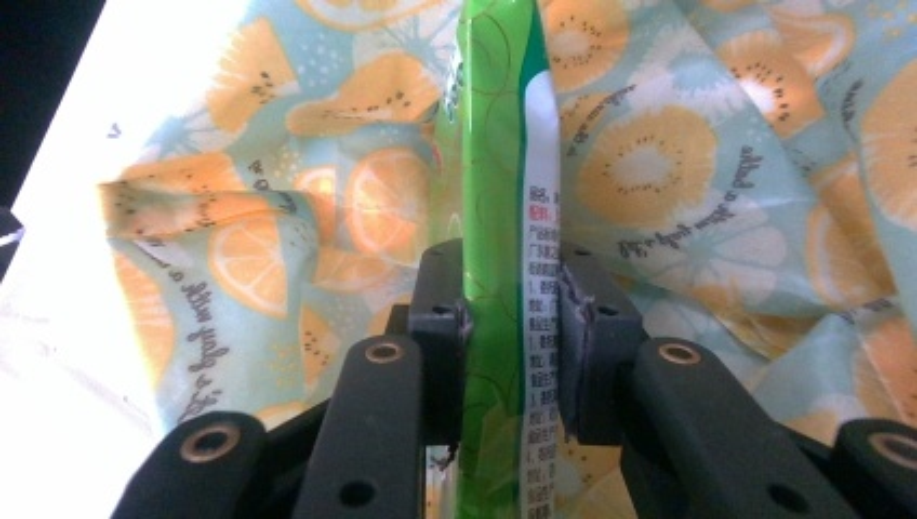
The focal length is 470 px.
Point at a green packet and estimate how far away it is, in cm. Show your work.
Location: (498, 217)
Endpoints: (464, 259), (560, 259)
Span in pixels = 560 - 464 = 96 px
Actual span ≈ 1.9 cm
Distance from the camera = focal length * actual span / span in pixels = 470 * 1.9 / 96 = 9.3 cm
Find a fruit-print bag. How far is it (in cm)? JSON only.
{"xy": [690, 163], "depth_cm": 14.7}
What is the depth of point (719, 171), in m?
0.140
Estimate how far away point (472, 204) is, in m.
0.085
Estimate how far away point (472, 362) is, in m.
0.084
